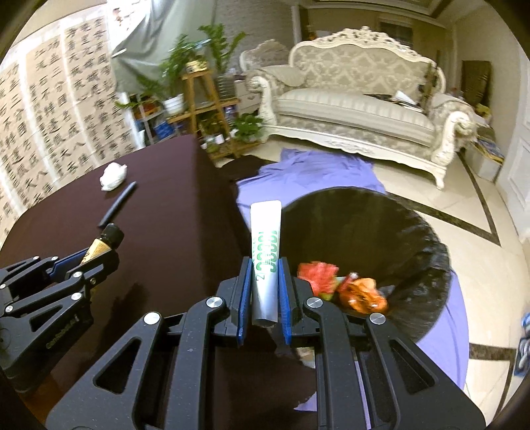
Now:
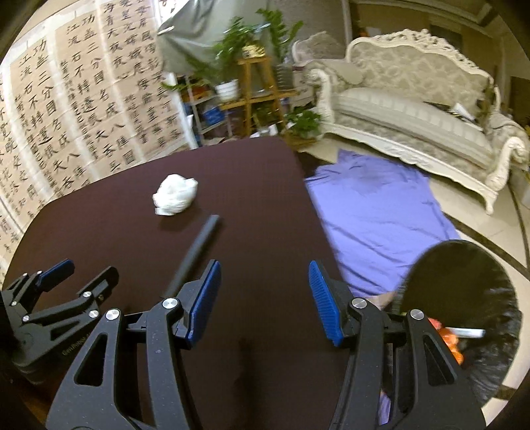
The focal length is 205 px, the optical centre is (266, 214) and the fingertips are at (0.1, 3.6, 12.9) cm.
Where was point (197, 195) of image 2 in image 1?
[128, 177]
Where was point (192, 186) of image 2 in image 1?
[123, 168]
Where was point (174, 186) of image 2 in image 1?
[113, 170]
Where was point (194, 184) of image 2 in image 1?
[125, 167]
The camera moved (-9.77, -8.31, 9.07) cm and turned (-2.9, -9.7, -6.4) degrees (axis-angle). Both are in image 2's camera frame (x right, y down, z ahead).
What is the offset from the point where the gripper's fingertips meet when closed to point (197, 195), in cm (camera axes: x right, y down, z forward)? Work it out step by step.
Same point in image 1: (128, 177)
Lens distortion: too large to triangulate
Depth ≈ 24.2 cm
Right of the camera ≈ -8.5 cm
Down from the camera ≈ -2.3 cm
Offset = (right, down, depth) − fingertips = (-8.5, -2.3, 24.2) − (0.1, 3.6, 12.9) = (-8.6, -5.9, 11.3) cm
Would the fingertips close on that exact spot? no
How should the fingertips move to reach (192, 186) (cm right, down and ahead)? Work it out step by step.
Same point in image 1: (123, 168)
Lens distortion: too large to triangulate
Depth ≈ 22.0 cm
Right of the camera ≈ -8.4 cm
Down from the camera ≈ -3.2 cm
Offset = (right, down, depth) − fingertips = (-8.4, -3.2, 22.0) − (0.1, 3.6, 12.9) = (-8.5, -6.8, 9.1) cm
Would the fingertips close on that exact spot? no
